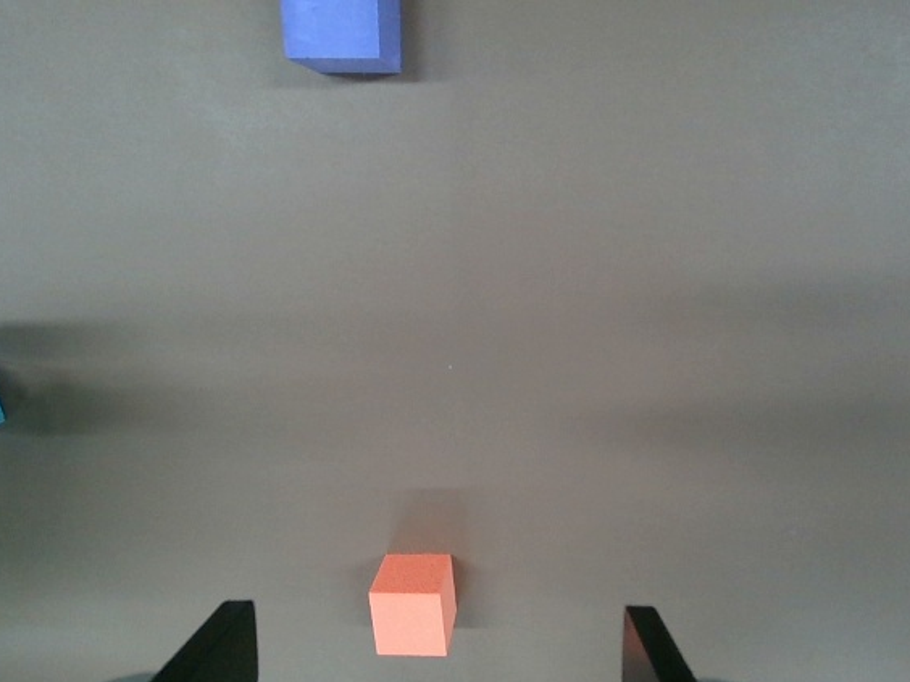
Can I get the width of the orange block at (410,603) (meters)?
0.077 m
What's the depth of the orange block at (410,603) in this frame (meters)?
0.512 m
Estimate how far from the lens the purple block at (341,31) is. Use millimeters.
372 mm
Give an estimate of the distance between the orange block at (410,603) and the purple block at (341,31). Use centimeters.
41.7 cm
